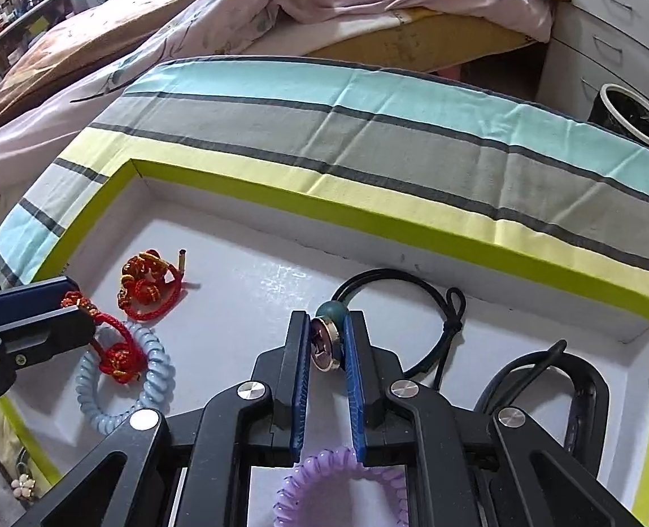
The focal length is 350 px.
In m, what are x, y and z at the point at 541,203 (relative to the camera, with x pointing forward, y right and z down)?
(0.156, 0.115, -0.030)

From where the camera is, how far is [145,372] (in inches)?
5.34

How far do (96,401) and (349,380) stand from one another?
4.81 inches

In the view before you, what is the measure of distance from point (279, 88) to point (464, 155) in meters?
0.14

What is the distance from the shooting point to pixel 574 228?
146 millimetres

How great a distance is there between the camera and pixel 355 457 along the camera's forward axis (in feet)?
0.35

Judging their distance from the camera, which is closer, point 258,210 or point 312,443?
point 312,443

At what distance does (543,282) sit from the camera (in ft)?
0.37

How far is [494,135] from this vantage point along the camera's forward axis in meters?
0.18

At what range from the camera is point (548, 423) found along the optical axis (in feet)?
0.34

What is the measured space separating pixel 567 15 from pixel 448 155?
990mm

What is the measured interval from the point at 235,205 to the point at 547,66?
1148 mm

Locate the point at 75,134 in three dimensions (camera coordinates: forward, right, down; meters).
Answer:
(0.436, -0.412, -0.204)

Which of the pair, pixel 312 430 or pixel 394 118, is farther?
pixel 394 118

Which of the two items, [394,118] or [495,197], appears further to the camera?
[394,118]

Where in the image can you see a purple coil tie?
(343, 517)

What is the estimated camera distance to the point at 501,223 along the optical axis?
0.15m

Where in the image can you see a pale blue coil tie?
[123,387]

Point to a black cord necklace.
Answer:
[449,312]

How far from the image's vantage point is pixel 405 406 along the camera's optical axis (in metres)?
0.08

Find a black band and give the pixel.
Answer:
(580, 399)
